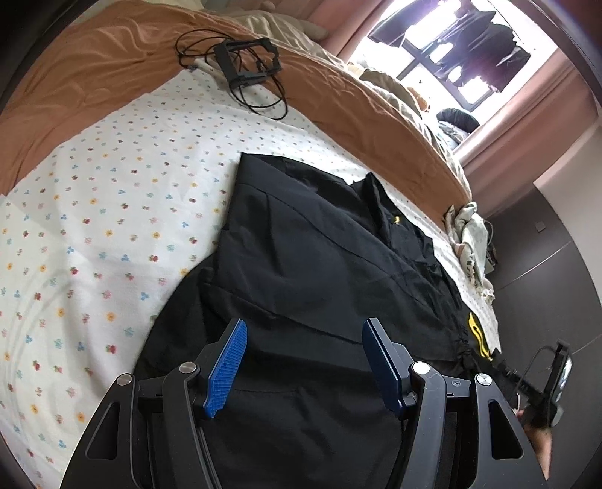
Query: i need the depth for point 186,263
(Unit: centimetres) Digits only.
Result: 18
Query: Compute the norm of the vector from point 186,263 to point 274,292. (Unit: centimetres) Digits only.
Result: 8
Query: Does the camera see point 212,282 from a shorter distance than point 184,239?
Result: Yes.
